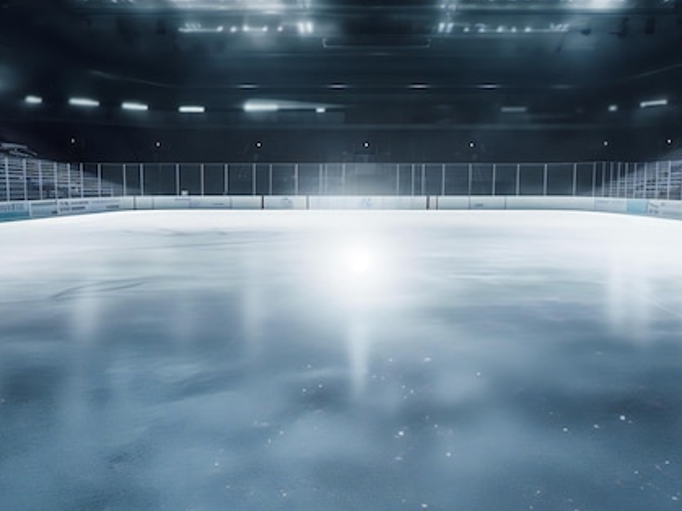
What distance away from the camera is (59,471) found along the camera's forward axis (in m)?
2.75

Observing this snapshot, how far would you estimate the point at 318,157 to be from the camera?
37.2 meters

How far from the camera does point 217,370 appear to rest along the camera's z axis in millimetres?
4199

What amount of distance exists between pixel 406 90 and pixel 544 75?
7546mm

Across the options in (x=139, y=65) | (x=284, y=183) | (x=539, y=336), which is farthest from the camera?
(x=284, y=183)

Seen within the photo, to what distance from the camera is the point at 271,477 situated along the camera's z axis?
2624 mm

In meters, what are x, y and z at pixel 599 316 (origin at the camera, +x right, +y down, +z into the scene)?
(2.55, 0.60, 5.75)

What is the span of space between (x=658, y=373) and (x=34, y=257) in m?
10.3

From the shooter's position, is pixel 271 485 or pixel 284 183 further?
pixel 284 183

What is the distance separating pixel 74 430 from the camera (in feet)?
10.6

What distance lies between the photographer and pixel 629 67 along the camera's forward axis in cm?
2756

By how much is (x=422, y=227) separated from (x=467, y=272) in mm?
9982

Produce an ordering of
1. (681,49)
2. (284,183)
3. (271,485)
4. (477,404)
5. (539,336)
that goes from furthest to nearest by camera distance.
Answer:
(284,183), (681,49), (539,336), (477,404), (271,485)

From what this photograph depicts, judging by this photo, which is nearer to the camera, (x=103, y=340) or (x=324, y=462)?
(x=324, y=462)

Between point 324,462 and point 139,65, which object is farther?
point 139,65

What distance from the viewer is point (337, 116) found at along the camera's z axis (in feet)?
118

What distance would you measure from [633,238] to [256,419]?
547 inches

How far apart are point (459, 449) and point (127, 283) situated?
6150 mm

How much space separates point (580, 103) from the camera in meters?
34.0

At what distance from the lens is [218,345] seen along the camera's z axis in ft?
15.8

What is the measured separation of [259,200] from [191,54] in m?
7.75

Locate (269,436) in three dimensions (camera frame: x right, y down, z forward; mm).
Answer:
(-357, 916, 3066)

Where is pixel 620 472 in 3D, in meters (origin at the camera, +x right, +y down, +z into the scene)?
(1.25, 0.97, 2.60)
